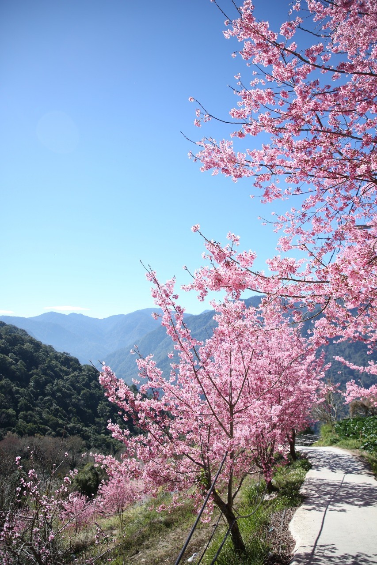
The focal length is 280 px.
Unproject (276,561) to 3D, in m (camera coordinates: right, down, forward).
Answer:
(1.36, 4.33, 4.26)

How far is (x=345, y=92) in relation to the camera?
3.78 metres

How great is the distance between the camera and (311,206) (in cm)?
480

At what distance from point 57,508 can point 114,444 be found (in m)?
31.7

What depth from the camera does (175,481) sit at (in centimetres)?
453

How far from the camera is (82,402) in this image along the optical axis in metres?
37.8

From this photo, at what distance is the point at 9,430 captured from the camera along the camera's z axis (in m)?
27.9

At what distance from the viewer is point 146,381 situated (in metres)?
5.36

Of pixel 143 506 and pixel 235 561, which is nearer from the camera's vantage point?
pixel 235 561

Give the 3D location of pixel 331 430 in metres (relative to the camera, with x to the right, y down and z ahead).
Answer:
(9.08, 9.40, 17.50)

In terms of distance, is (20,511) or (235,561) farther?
(20,511)

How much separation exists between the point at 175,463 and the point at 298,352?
480 centimetres

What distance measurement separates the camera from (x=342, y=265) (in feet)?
9.88

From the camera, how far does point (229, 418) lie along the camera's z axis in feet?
15.5

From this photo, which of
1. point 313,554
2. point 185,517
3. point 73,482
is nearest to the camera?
point 313,554

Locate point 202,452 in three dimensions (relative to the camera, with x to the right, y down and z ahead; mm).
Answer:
(227, 2817, 4551)

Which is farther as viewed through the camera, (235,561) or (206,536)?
(206,536)

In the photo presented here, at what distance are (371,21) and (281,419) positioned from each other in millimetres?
7279

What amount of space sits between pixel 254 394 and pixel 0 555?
4.53 meters

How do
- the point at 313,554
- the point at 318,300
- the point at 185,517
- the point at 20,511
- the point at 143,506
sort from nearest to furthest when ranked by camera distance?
the point at 318,300, the point at 313,554, the point at 20,511, the point at 185,517, the point at 143,506

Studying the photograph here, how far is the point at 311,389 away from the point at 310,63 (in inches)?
415

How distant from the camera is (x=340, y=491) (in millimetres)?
6965

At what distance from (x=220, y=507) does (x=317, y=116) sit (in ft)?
19.5
